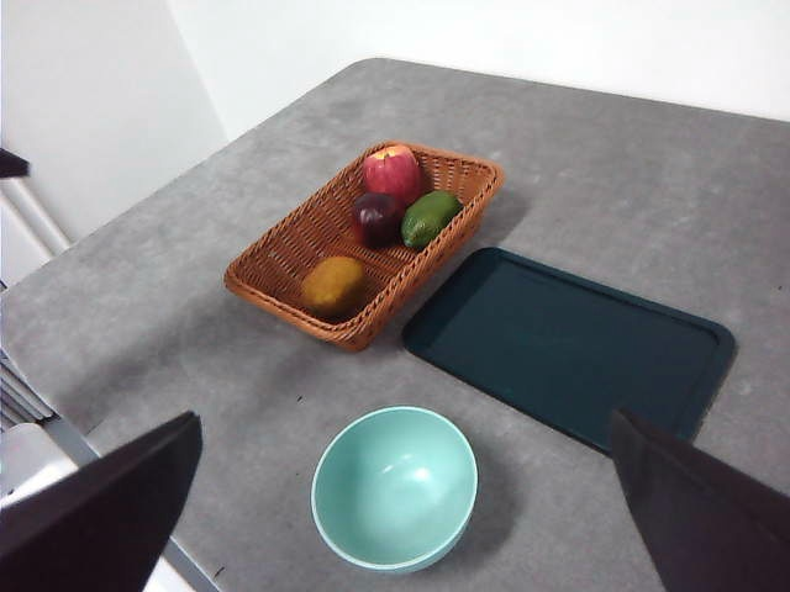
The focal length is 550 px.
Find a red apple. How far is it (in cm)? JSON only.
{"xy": [390, 169], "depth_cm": 63.8}
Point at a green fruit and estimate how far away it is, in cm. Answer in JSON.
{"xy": [432, 212], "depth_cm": 59.0}
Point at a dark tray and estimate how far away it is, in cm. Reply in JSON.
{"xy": [565, 348], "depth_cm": 50.8}
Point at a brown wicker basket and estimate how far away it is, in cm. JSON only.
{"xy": [264, 276], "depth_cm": 61.1}
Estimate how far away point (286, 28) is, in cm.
112.8
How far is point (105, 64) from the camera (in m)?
1.25
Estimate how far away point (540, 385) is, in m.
0.49
